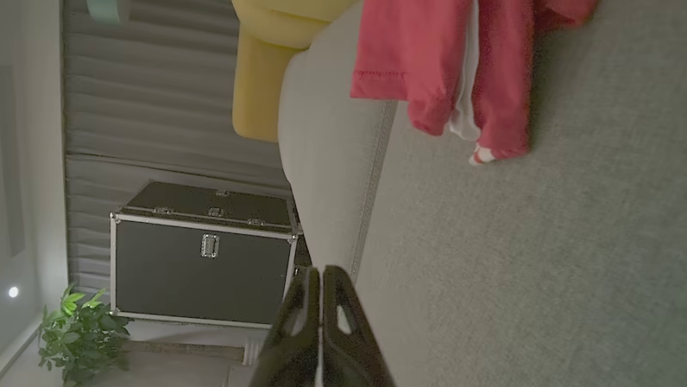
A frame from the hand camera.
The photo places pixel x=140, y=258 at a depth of 258 cm.
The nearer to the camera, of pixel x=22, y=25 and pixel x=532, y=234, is pixel x=532, y=234.
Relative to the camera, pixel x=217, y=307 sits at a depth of 276 cm.
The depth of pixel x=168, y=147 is 351 cm.
